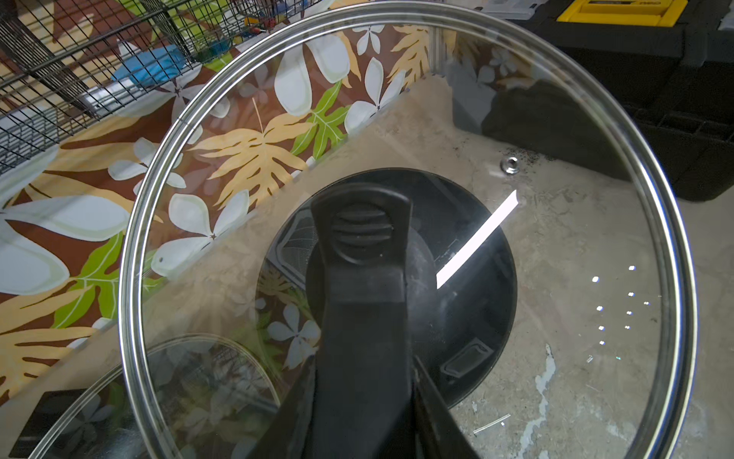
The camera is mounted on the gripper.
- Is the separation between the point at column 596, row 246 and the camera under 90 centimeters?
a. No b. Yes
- b.
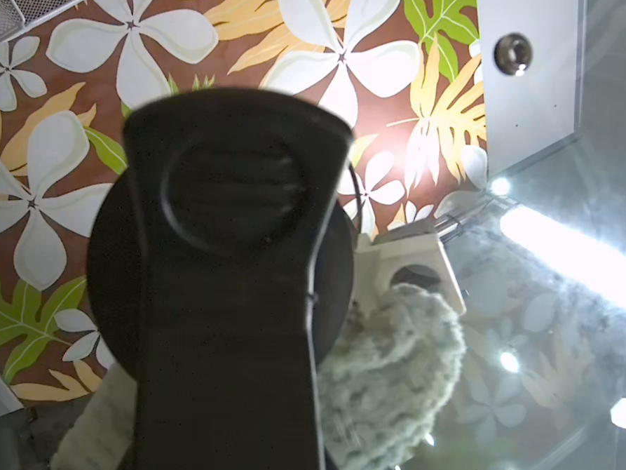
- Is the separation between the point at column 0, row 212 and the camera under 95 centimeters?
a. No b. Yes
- b.
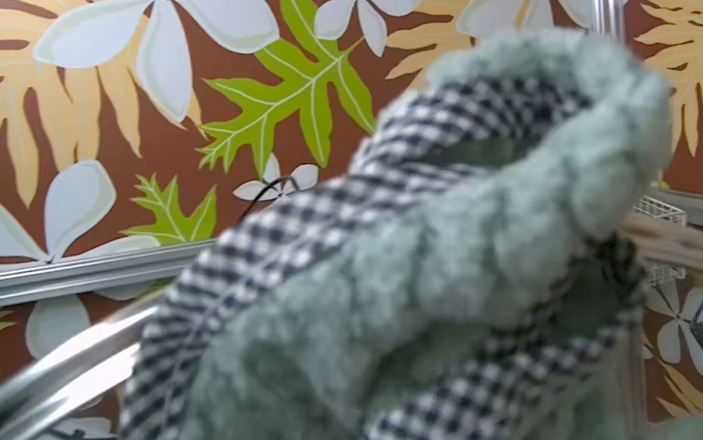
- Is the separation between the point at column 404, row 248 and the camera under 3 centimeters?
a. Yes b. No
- b.
